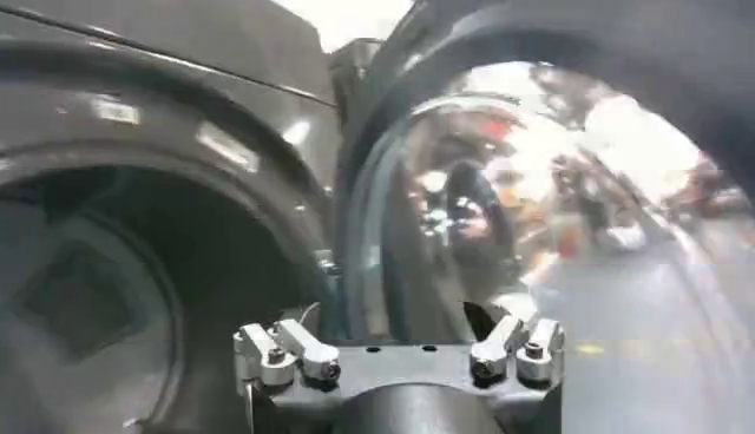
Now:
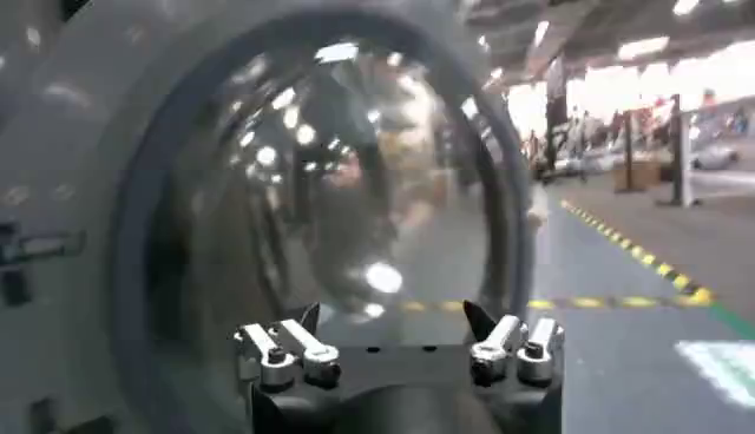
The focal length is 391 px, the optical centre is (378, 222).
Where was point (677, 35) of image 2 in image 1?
out of view
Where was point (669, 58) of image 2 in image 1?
out of view
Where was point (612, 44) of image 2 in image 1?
out of view
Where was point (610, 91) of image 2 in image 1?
out of view
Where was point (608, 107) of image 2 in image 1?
out of view
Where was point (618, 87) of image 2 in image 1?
out of view
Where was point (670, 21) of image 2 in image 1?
out of view
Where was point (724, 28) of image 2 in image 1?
out of view
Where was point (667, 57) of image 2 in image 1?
out of view
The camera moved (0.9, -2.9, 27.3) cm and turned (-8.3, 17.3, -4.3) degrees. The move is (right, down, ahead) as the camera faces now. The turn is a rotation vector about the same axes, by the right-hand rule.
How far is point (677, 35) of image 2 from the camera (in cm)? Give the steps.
In image 1: out of view, so can't triangulate
Depth by eye ≈ 628.6 cm
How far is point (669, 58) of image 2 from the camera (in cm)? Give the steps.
In image 1: out of view, so can't triangulate
Depth by eye ≈ 635.9 cm
